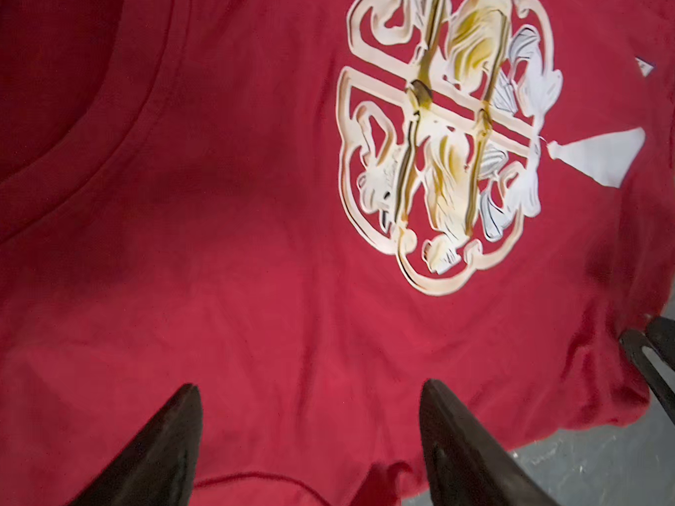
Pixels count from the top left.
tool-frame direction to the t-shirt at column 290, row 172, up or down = Up.
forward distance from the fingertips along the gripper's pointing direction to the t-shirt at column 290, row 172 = 8 cm.
